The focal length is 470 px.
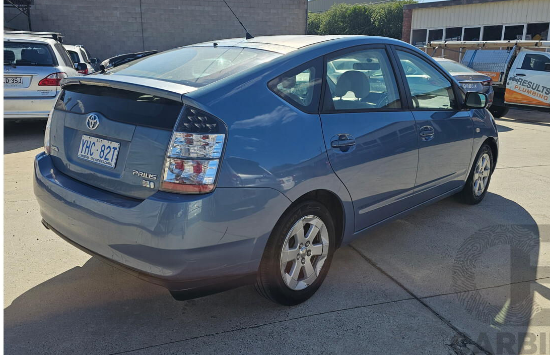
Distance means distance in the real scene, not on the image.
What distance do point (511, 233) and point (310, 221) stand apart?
7.97 ft

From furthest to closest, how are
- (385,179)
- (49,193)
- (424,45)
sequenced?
(424,45) → (385,179) → (49,193)

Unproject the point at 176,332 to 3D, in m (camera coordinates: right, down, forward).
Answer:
(-0.56, 0.88, 2.69)

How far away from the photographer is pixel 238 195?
94.2 inches

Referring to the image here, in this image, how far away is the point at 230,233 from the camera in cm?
242

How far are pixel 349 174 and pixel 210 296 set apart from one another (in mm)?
1216

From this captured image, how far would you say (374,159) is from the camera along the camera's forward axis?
10.5ft

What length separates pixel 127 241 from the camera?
240 centimetres

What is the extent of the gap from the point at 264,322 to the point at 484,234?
247cm

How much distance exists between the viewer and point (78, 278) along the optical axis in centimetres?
327

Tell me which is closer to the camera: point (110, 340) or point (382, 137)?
point (110, 340)

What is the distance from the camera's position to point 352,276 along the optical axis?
11.2 feet

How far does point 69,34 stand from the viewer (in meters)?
21.5

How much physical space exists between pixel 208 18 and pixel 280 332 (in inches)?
894

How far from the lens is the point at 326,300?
307 cm

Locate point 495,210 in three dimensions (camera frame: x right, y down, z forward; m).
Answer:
(2.30, 0.34, 4.90)

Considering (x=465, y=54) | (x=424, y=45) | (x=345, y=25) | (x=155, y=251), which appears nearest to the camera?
(x=155, y=251)

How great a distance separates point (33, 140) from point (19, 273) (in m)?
5.41

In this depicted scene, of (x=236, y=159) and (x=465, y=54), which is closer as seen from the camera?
(x=236, y=159)

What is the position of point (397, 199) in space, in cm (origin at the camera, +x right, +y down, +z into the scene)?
(94, 17, 361)

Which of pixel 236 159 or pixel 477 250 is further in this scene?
pixel 477 250

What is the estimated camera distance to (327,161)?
9.28ft

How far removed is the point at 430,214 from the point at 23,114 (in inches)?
267
